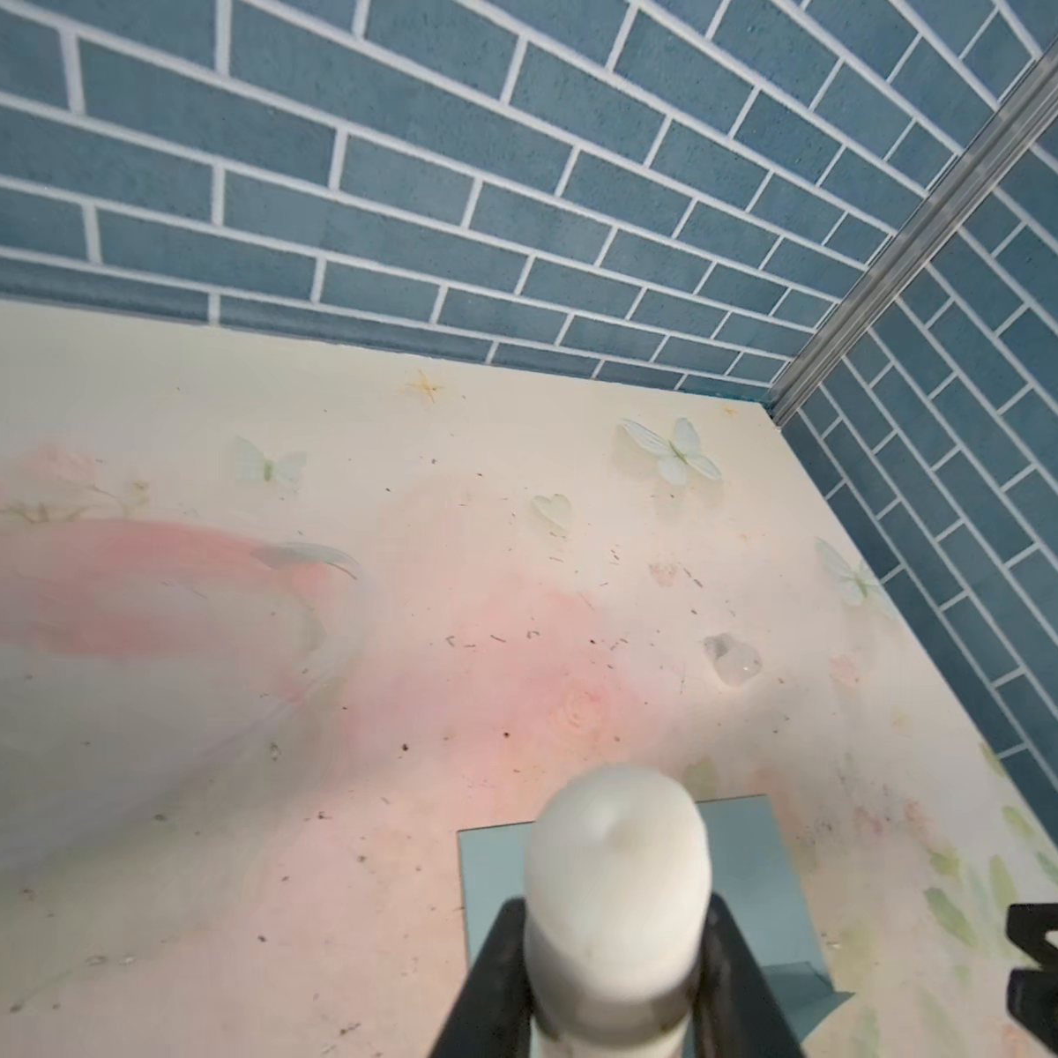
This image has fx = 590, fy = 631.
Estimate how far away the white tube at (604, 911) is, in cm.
7.3
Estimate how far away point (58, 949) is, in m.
0.214
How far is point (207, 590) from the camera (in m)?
0.308
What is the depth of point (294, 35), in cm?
32.3
